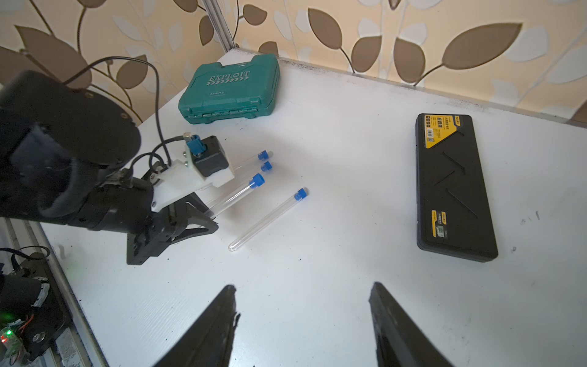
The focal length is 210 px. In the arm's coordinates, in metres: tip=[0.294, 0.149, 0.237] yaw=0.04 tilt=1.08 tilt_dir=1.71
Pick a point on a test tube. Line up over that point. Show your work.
Test tube: pixel (294, 199)
Spot straight below the gripper: (328, 321)
Error right in the picture ≈ -0.051 m
Error up in the picture ≈ 0.181 m
Picture right, in the arm's axes = (cos(yaw), sin(yaw)) = (cos(0.04), sin(0.04)) = (0.999, 0.040)
Picture up, in the arm's axes = (-sin(yaw), cos(yaw)) = (-0.040, 0.999)
Move = error right × picture right + error up × picture up = -0.051 × (0.999, 0.040) + 0.181 × (-0.040, 0.999) = (-0.058, 0.179) m
New position = tip + move = (0.294, 0.149) + (-0.058, 0.179) = (0.236, 0.328) m
Length of the move = √((-0.058)² + 0.179²) = 0.188 m
Lined up before the move (within 0.02 m)? 0.188 ≥ 0.02, so no
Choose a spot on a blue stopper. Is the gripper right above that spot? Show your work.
Blue stopper: pixel (257, 180)
Spot straight below the gripper: (328, 321)
Error right in the picture ≈ -0.105 m
Error up in the picture ≈ 0.189 m
Picture right, in the arm's axes = (cos(yaw), sin(yaw)) = (cos(0.04), sin(0.04)) = (0.999, 0.040)
Picture up, in the arm's axes = (-sin(yaw), cos(yaw)) = (-0.040, 0.999)
Move = error right × picture right + error up × picture up = -0.105 × (0.999, 0.040) + 0.189 × (-0.040, 0.999) = (-0.112, 0.185) m
New position = tip + move = (0.294, 0.149) + (-0.112, 0.185) = (0.182, 0.334) m
Length of the move = √((-0.112)² + 0.185²) = 0.216 m
Lined up (within 0.02 m)? 0.216 ≥ 0.02, so no
